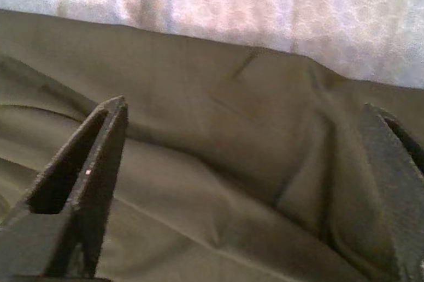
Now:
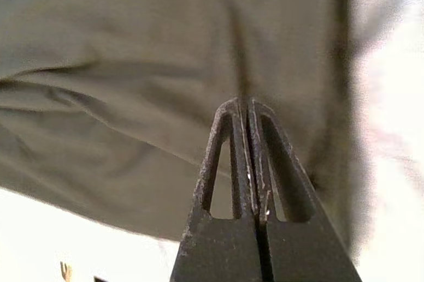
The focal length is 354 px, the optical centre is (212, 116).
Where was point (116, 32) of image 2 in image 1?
[158, 110]
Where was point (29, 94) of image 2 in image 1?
[24, 151]
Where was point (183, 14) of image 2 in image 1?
[257, 115]
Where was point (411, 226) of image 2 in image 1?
out of view
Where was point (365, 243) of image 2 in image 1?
out of view
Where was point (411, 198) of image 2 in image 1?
out of view
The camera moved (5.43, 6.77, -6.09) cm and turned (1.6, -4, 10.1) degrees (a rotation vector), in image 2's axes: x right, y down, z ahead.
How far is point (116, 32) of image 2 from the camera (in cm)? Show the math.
Same point in image 1: (158, 110)
Lens distortion: small
Without the rotation = (158, 110) rotated by (-1.6, 4, -10.1) degrees = (184, 127)
Disparity in y = 127 - 32 = 95 px
Pixels from centre = 127 - 116 = 11 px
Depth = (focal length * move down - pixels from centre * move ahead) / disparity = (354 * 6.77 - 11 * (-6.09)) / 95 = (2396.58 - (-66.99)) / 95 = 2463.57 / 95 = 25.9 cm
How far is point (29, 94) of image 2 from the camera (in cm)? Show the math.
Same point in image 1: (24, 151)
Lens distortion: small
Without the rotation = (24, 151) rotated by (-1.6, 4, -10.1) degrees = (63, 189)
Disparity in y = 189 - 94 = 95 px
Pixels from centre = 189 - 116 = 73 px
Depth = (focal length * move down - pixels from centre * move ahead) / disparity = (354 * 6.77 - 73 * (-6.09)) / 95 = (2396.58 - (-444.57)) / 95 = 2841.15 / 95 = 29.9 cm
